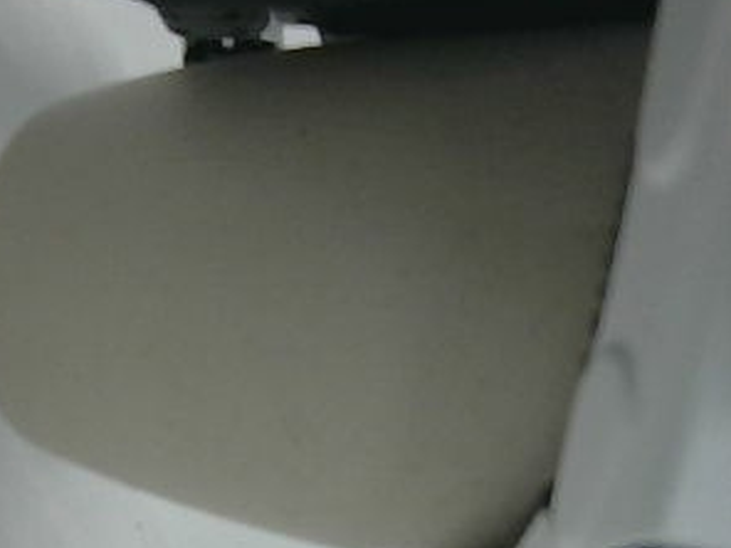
Which one is more distant from the lens: point (643, 448) or the cup at pixel (319, 299)?
the cup at pixel (319, 299)

camera to point (440, 181) distance pls
approximately 10.8 cm

Please determine whether point (58, 38) is closer to the camera than point (322, 238).
nope

Camera-wise, point (304, 287) or point (60, 11), which is closer?
point (304, 287)

